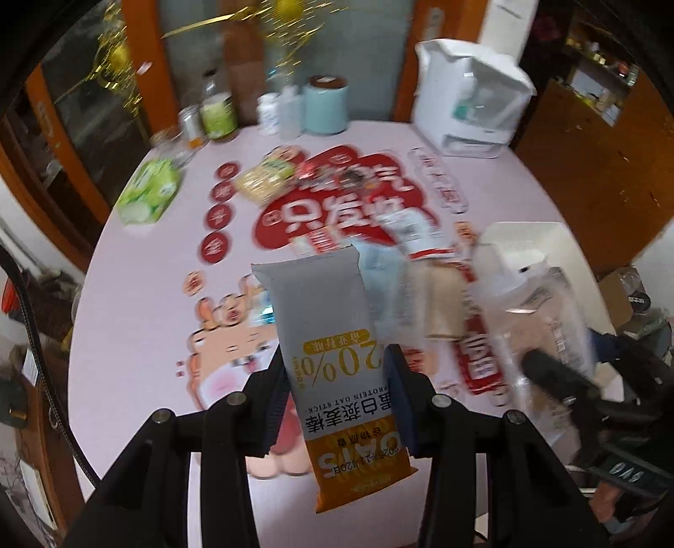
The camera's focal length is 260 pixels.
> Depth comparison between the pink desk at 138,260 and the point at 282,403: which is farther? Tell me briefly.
The pink desk at 138,260 is further away.
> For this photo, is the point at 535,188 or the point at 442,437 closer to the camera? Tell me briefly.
It's the point at 442,437.
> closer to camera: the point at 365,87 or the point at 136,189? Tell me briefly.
The point at 136,189 is closer.
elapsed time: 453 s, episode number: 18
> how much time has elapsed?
453 s
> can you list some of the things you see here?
snack packet, black gripper, table, bottles, white bin, gold decorations
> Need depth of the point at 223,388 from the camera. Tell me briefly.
It's about 11.2 in away.
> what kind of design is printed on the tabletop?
a cartoon animal and red patches with chinese characters
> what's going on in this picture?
a black gripper is holding a snack packet over a pale pink table with bottles, packets and containers on it.
